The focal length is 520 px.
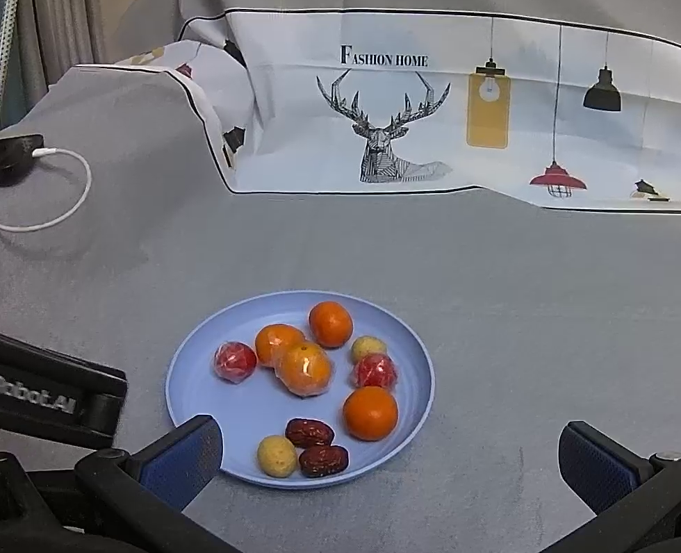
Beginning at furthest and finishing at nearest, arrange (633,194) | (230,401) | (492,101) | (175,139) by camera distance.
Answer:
(492,101) > (633,194) > (175,139) > (230,401)

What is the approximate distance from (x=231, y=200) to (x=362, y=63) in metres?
0.28

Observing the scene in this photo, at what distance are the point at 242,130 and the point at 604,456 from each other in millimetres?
687

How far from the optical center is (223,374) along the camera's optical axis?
386 mm

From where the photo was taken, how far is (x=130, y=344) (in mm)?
409

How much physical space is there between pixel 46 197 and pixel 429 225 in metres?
0.41

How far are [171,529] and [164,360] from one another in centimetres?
35.8

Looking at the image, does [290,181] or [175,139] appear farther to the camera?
[290,181]

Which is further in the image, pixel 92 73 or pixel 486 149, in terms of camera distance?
pixel 486 149

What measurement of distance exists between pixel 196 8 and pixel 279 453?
72.2 cm

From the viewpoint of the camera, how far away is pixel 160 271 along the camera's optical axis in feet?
1.62

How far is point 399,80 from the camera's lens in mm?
717

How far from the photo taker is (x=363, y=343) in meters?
0.40

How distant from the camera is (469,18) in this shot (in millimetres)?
657

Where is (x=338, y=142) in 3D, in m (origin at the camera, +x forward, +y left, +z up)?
(0.730, 0.005, 0.192)

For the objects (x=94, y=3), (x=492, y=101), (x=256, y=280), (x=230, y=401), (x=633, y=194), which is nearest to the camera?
(x=230, y=401)

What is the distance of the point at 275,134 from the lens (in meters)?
0.73

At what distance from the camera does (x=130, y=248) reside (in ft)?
1.57

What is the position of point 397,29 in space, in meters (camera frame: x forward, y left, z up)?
(0.689, -0.076, 0.357)

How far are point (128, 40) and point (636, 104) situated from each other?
837mm

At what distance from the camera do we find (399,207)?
62.2 cm

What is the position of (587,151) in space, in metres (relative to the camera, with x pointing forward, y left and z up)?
(0.680, -0.354, 0.187)

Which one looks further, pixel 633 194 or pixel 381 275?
pixel 633 194
